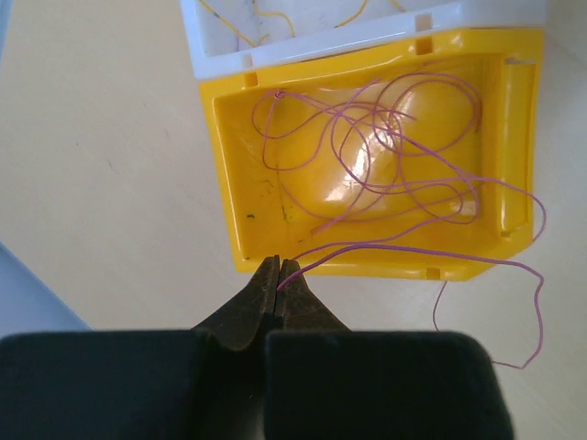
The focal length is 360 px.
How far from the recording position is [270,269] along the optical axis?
4.99 inches

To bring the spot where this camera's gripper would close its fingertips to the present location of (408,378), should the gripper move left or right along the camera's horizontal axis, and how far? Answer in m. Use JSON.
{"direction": "right", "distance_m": 0.016}

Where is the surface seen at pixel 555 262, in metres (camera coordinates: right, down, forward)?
(0.176, 0.025, 0.240)

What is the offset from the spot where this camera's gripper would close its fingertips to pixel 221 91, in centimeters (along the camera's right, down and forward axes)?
(-3.6, -9.2, 5.2)

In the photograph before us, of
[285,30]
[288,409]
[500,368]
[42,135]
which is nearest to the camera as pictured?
[288,409]

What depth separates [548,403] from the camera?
273mm

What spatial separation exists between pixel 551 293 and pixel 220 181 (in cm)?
23.8

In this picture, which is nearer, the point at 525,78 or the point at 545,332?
the point at 525,78

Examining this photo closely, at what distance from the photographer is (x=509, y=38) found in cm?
16.9

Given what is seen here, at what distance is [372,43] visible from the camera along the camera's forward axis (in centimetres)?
16.8

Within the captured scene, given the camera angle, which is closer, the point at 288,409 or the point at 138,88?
the point at 288,409

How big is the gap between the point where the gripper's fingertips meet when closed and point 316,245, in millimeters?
98

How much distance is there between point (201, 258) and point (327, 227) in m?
0.14

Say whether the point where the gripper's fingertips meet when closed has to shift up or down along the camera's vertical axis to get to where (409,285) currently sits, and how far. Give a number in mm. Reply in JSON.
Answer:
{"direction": "down", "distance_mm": 31}

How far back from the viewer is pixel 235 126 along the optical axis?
8.64 inches

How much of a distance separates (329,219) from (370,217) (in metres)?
0.03

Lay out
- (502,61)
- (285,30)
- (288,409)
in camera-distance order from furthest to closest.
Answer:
(285,30) > (502,61) > (288,409)

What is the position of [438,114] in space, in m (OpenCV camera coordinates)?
(0.094, -0.073, 0.234)

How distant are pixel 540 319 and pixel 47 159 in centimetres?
48.0

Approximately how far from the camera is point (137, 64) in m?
0.30

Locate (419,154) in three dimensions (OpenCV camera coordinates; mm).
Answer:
(85, -49, 247)

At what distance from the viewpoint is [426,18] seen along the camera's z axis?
6.18 inches

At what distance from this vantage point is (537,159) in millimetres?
225

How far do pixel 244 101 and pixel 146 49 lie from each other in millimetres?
145

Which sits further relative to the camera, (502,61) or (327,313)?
(502,61)

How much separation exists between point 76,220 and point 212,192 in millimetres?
187

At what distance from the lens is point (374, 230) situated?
0.26 metres
